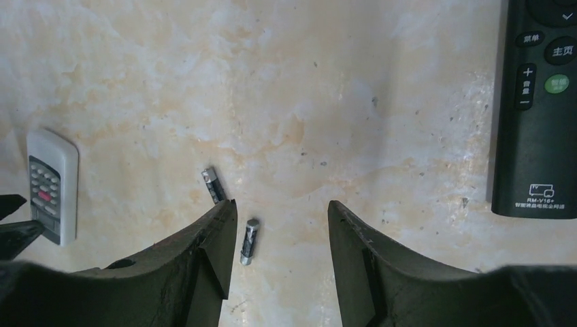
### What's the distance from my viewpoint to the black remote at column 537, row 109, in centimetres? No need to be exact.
15 centimetres

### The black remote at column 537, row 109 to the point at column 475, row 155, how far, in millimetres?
38 millimetres

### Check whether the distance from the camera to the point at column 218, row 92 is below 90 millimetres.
no

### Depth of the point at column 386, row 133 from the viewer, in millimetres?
187 millimetres

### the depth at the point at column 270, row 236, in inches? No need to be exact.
10 inches

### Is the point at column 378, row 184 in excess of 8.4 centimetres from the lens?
yes

